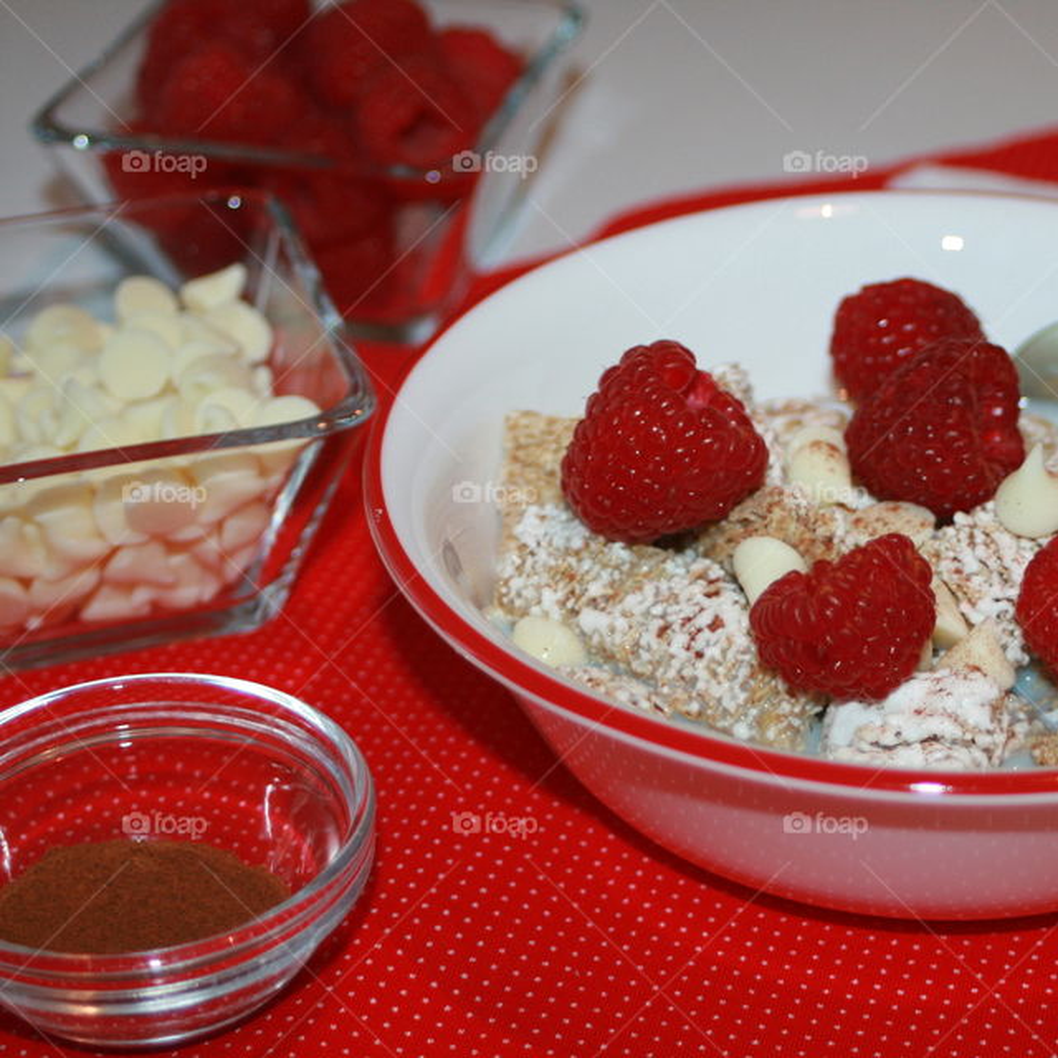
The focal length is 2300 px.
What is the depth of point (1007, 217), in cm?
35.2
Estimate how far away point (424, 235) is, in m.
0.403
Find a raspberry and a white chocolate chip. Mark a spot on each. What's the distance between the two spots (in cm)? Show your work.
Raspberry: pixel (660, 448), depth ≈ 29.2 cm
White chocolate chip: pixel (1032, 500), depth ≈ 30.5 cm
Difference across the image ≈ 4.9 cm
Depth difference = 30.5 - 29.2 = 1.3 cm
Distance = √(difference across the image² + depth difference²) = √(4.9² + 1.3²) = 5.1 cm
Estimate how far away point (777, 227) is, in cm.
34.9
